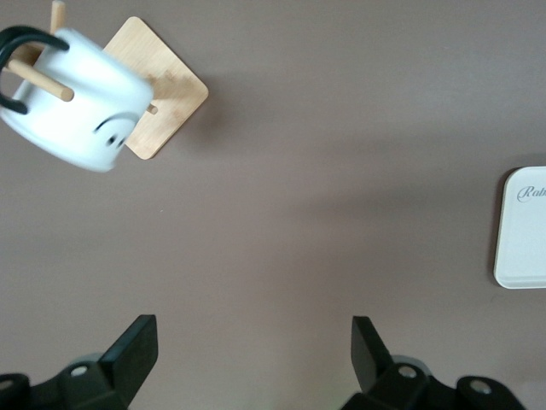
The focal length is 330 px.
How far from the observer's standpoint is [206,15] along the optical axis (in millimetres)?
504

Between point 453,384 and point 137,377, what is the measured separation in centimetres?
72.3

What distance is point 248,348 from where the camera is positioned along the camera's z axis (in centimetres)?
63.8

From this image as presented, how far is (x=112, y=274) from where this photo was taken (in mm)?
604

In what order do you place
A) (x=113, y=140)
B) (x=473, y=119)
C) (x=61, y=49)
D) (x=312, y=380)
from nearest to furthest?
(x=61, y=49)
(x=113, y=140)
(x=473, y=119)
(x=312, y=380)

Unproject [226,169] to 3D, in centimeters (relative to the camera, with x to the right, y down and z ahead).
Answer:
(-8.3, -6.6, 55.9)

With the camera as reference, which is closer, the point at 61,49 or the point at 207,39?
the point at 61,49

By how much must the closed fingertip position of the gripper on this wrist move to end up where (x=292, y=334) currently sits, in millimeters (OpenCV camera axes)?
(42, 178, 466)

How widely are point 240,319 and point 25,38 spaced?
525 millimetres

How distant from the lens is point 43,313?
2.045 feet

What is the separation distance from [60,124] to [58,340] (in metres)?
0.57

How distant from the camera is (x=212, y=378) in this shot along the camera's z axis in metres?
0.66

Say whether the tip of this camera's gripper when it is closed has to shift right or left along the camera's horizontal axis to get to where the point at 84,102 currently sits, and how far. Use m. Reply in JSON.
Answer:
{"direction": "left", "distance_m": 0.134}

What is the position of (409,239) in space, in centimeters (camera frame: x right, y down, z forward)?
(23.8, 5.5, 58.5)

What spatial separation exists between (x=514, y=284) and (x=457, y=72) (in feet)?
1.28

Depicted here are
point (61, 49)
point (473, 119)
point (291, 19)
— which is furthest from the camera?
point (473, 119)

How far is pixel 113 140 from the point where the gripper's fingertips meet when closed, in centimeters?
20.5

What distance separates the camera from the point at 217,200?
0.57 metres

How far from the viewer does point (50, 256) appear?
59.7 cm

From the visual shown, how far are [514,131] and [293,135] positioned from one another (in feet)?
1.20

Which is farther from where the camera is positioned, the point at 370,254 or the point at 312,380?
the point at 312,380

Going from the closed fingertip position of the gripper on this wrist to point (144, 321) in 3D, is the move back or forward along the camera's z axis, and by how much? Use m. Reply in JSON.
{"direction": "back", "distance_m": 0.024}

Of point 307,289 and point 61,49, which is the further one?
point 307,289

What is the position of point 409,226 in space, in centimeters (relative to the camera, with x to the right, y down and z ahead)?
(23.6, 3.2, 57.9)

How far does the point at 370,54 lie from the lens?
1.690 ft

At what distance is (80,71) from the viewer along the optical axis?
24.3 cm

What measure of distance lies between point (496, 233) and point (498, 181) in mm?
94
